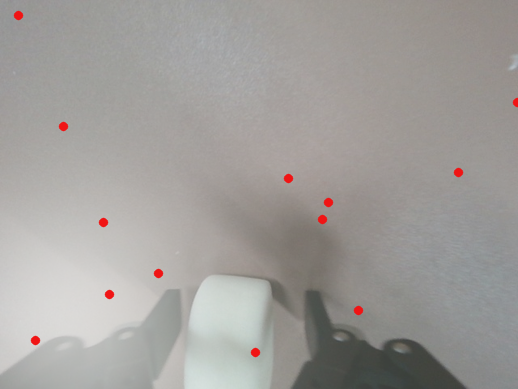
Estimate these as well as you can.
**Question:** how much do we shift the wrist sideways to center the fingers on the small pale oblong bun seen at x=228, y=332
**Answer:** 0.1 in left

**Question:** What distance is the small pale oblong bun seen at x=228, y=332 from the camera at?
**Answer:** 4.7 in

